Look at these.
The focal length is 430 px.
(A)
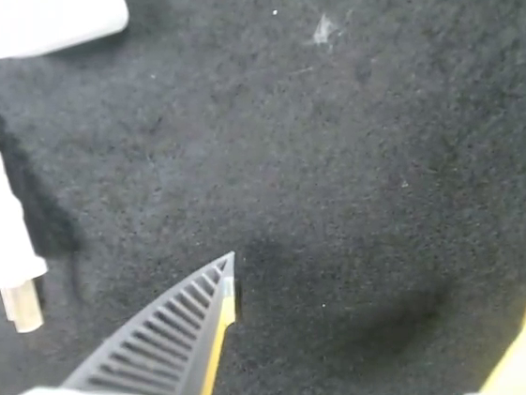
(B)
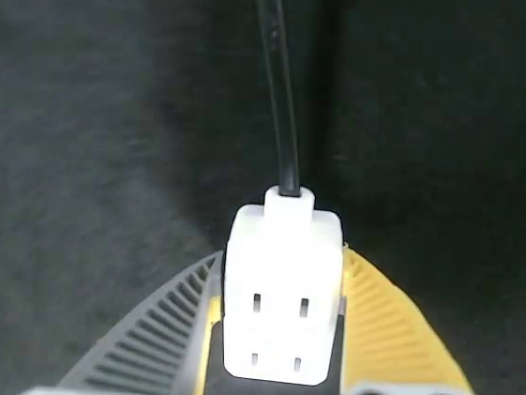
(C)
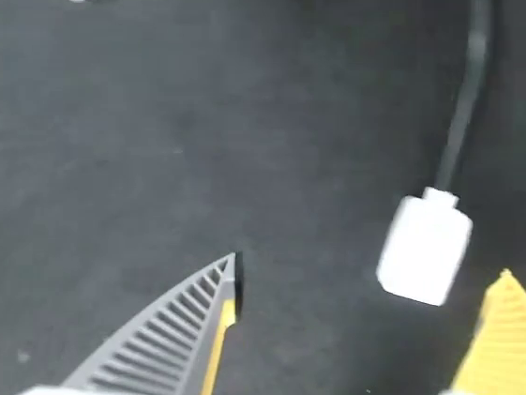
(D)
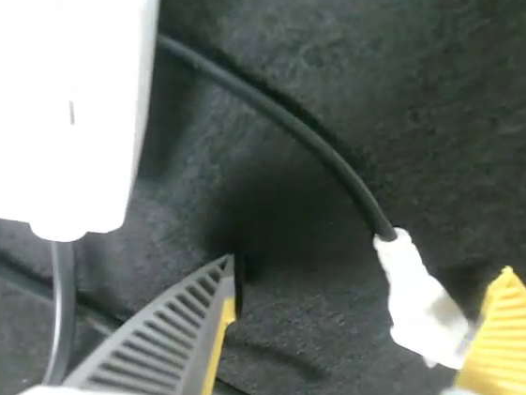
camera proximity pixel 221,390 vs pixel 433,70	Pixel 433,70
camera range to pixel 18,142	80 mm
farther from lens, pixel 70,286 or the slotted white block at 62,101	Pixel 70,286
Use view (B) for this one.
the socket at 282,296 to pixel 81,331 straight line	76 mm
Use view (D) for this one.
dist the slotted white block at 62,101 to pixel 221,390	114 mm
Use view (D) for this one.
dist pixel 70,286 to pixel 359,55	94 mm
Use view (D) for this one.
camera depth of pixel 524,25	83 mm
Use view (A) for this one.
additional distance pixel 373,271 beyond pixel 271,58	25 mm
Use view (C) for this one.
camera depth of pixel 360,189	225 mm
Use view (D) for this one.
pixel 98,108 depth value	78 mm
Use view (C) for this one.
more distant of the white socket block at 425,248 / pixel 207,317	The white socket block at 425,248
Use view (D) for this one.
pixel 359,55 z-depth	85 mm
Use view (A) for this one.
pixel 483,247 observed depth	140 mm
